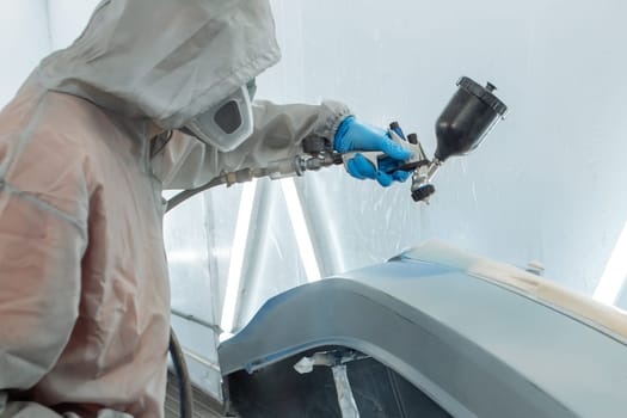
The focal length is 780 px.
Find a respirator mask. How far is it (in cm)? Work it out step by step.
Pixel: (226, 121)
Opposite edges: (200, 140), (256, 90)
Apparent size = √((256 - 200)² + (140 - 90)²) = 75 px
Actual size ≈ 11.3 cm
Depth = focal length × actual size / apparent size = 780 × 11.3 / 75 = 117.5 cm
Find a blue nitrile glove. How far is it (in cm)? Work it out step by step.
Pixel: (370, 142)
Opposite edges: (338, 127), (406, 178)
Apparent size = √((406 - 338)² + (178 - 127)²) = 85 px
Actual size ≈ 15.4 cm
Depth = focal length × actual size / apparent size = 780 × 15.4 / 85 = 141.3 cm
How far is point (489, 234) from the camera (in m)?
1.627
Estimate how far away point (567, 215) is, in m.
1.496
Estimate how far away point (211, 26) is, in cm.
109.6
